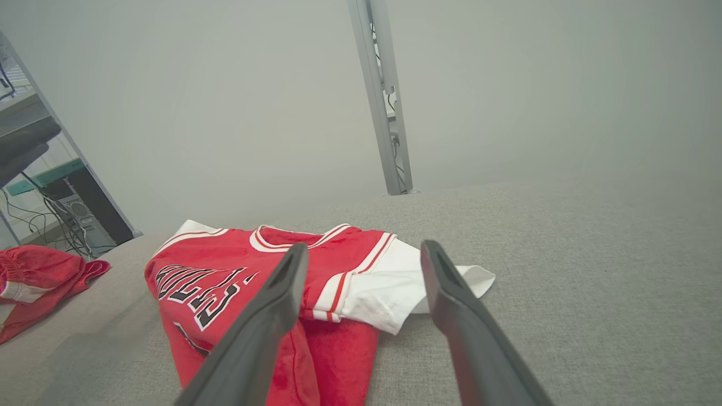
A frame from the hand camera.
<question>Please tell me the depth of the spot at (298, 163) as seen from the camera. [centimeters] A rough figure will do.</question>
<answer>Its depth is about 75 centimeters.</answer>
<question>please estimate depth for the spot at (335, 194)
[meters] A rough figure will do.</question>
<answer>That's 0.78 meters.</answer>
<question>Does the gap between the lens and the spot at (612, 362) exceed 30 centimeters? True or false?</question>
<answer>false</answer>
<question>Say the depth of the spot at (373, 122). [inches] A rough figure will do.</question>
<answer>Close to 26 inches.</answer>
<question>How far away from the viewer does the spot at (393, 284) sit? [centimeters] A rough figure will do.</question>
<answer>It's 20 centimeters away.</answer>
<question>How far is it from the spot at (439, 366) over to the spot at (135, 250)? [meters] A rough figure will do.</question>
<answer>It comes to 0.56 meters.</answer>
